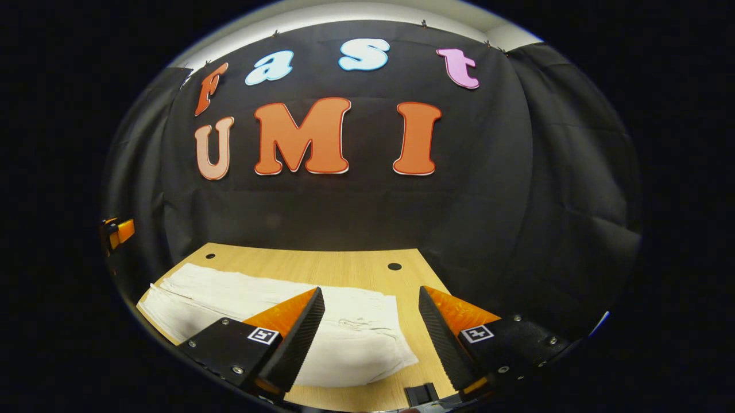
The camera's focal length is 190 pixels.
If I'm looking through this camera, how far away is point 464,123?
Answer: 50 cm
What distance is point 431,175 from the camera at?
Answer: 57 cm
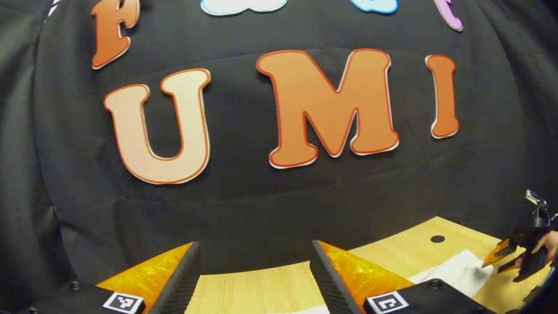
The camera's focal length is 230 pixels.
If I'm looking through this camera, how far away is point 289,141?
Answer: 56 cm
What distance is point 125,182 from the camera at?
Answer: 57 cm
